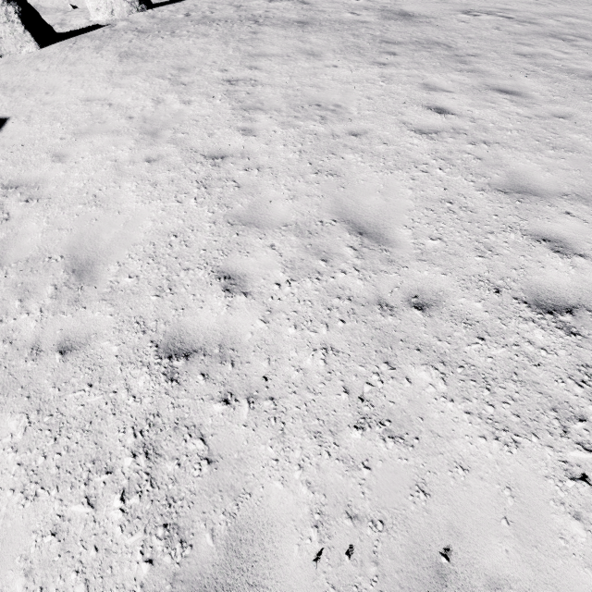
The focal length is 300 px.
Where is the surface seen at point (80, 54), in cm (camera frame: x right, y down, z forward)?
(-853, -959, 1173)

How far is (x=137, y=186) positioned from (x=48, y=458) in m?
4.48

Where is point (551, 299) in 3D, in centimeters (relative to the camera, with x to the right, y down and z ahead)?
(284, 4, 328)

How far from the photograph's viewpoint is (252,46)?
33.7ft

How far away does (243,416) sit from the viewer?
2.82 meters

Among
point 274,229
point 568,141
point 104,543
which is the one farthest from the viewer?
point 568,141

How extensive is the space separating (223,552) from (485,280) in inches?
147

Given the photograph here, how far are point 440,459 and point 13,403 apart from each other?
4273 mm

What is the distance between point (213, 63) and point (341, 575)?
12339 millimetres

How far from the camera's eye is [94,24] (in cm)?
1545

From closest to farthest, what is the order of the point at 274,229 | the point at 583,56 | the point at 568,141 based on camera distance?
the point at 274,229, the point at 568,141, the point at 583,56

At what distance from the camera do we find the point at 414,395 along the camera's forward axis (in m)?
2.78

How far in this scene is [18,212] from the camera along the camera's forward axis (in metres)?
5.36

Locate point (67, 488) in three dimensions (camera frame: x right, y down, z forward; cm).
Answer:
(-201, 170, 261)

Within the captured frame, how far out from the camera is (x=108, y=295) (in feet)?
12.9

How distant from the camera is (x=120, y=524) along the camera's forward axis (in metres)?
2.41

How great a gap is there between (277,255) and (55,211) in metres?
4.30

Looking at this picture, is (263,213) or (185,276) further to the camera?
(263,213)

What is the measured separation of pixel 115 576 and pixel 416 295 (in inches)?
146

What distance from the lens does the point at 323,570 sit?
213 cm

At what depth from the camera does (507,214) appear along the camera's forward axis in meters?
4.17

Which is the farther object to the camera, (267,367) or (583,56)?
(583,56)
